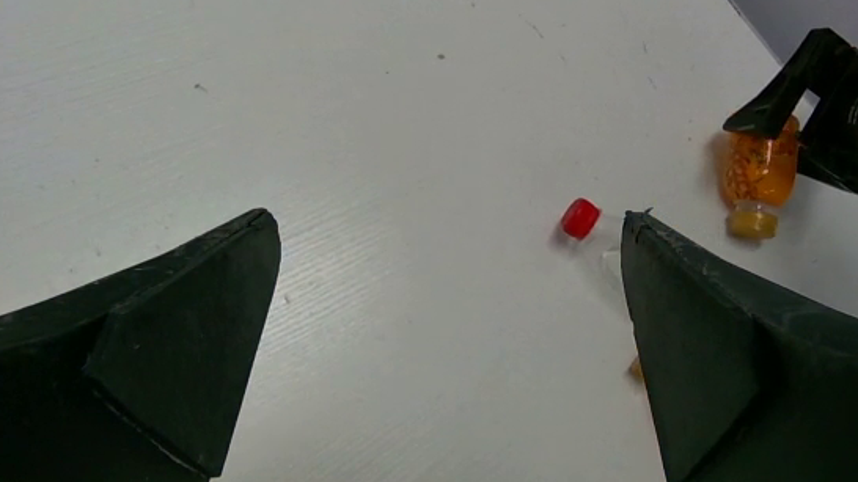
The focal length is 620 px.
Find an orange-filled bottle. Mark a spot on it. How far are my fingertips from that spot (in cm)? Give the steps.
Where the fingertips would meet: at (446, 224), depth ≈ 14.9 cm
Orange-filled bottle: at (758, 165), depth ≈ 56.2 cm
Forward = object depth − fingertip depth = 56.2 − 14.9 = 41.3 cm
Right of the fingertips ≈ 27.0 cm
Down from the fingertips ≈ -0.7 cm
Straight-line distance = √(forward² + right² + down²) = √(41.3² + 27.0² + (-0.7)²) = 49.3 cm
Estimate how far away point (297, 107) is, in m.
0.494
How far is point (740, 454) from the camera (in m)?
0.082
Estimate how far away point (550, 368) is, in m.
0.478
